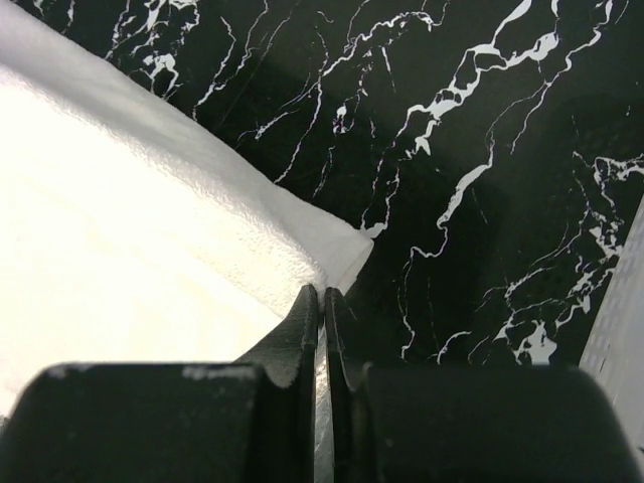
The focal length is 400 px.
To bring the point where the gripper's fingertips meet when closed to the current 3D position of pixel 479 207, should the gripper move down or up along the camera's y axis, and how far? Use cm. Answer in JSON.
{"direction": "up", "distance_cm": 4.3}

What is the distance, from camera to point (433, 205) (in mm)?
247

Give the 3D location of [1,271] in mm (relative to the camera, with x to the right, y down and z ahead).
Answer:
(-224, 18, 269)

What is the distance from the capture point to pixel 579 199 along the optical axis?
0.23 metres

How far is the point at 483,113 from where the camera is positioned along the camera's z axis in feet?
0.81

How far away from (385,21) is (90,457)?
0.29 meters

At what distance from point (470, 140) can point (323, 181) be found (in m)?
0.10

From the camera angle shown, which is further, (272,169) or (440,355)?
(272,169)

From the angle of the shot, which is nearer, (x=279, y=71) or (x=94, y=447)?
(x=94, y=447)

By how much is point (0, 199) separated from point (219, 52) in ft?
0.57

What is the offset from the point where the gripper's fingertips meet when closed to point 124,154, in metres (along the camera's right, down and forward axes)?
(-0.099, -0.065, 0.046)

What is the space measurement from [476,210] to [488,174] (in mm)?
24

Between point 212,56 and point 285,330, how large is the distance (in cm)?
24.3

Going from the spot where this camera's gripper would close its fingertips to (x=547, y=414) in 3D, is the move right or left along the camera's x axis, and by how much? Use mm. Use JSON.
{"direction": "right", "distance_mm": 20}

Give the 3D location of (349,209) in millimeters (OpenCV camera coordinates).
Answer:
(15, -23, 255)

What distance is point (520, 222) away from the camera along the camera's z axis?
239 mm

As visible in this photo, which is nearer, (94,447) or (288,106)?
(94,447)

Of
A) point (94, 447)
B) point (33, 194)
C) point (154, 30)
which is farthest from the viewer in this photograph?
point (154, 30)

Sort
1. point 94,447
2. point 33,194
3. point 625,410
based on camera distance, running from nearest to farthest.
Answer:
1. point 94,447
2. point 625,410
3. point 33,194

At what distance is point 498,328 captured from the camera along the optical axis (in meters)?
0.24

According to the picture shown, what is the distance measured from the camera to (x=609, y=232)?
231 mm

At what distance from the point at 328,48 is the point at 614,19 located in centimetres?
17.6

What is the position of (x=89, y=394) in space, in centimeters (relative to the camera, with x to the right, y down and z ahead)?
(-2.0, 1.3, 3.3)

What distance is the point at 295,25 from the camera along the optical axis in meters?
0.27

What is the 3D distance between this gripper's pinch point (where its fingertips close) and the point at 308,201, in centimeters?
12.0

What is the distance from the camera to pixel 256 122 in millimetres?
268

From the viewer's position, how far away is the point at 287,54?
0.27 m
